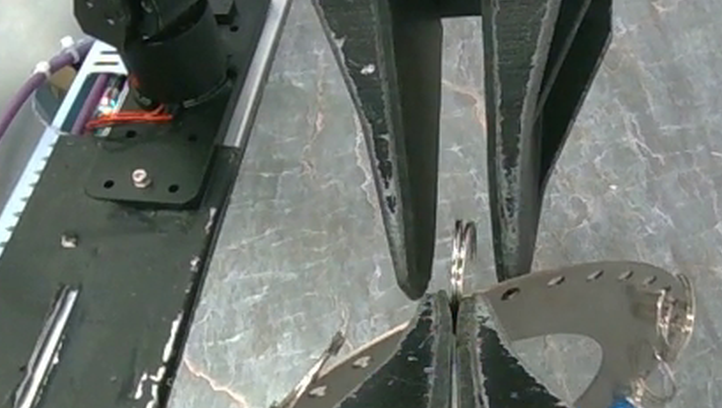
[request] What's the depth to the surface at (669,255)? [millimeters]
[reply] About 413 millimeters.
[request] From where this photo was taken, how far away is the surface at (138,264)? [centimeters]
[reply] Roughly 45.0 centimeters from the viewpoint.
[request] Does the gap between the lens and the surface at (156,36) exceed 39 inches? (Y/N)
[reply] N
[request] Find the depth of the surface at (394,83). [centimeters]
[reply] Maybe 15.5 centimeters.
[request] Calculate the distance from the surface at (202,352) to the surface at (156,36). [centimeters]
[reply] roughly 18.2 centimeters
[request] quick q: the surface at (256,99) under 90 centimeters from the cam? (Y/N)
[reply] Y
